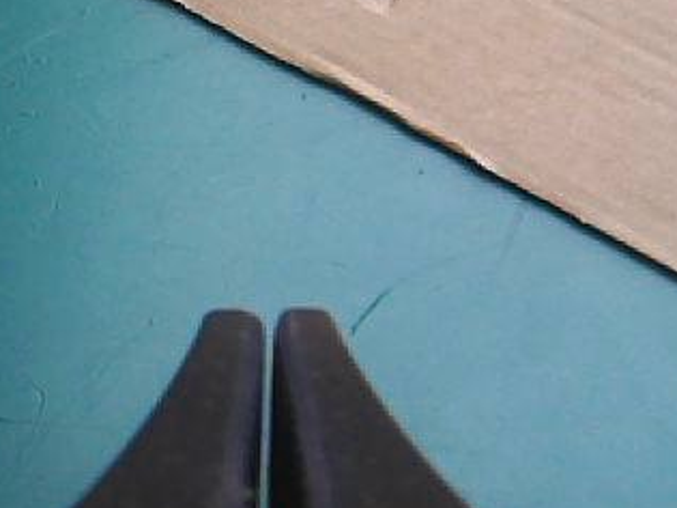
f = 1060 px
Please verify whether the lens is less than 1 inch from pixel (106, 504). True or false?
false
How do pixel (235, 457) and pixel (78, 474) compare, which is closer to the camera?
pixel (235, 457)
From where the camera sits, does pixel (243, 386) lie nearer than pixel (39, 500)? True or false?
true
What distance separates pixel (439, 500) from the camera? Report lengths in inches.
3 inches
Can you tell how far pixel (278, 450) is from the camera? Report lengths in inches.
4 inches
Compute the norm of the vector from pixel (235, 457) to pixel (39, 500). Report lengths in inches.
5 inches
